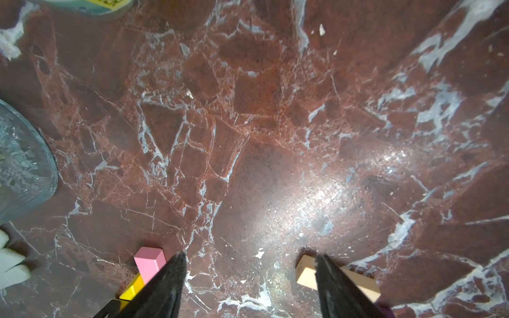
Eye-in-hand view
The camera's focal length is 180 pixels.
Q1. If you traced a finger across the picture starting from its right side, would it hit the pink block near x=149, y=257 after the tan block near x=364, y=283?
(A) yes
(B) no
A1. A

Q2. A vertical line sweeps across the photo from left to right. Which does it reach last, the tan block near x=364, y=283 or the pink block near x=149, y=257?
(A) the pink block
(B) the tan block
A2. B

